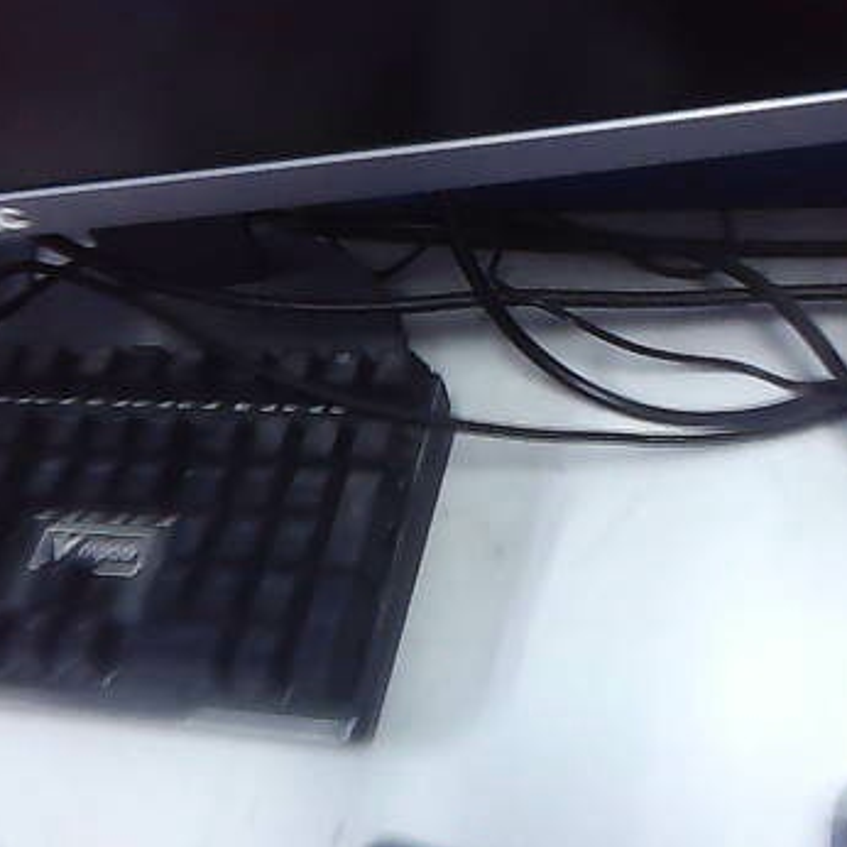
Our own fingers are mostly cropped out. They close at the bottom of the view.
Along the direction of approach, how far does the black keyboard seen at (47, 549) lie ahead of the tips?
241 mm

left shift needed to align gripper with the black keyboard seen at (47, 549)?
Yes

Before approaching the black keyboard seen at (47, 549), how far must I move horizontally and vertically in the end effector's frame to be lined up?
Left 156 mm; down 168 mm

